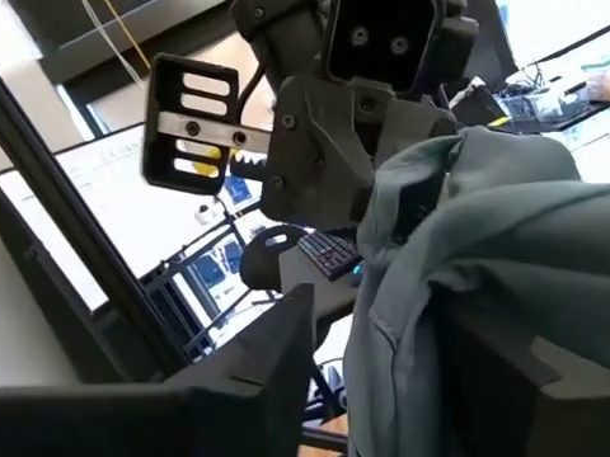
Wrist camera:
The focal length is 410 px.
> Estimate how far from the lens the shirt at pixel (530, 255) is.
0.084 meters
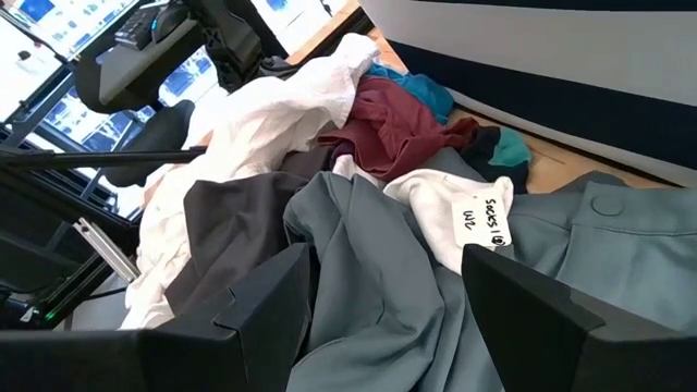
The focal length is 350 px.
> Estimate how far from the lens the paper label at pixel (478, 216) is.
0.241 meters
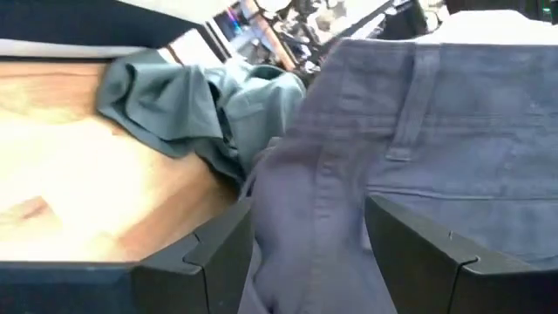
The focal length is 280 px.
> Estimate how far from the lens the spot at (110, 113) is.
0.278 meters
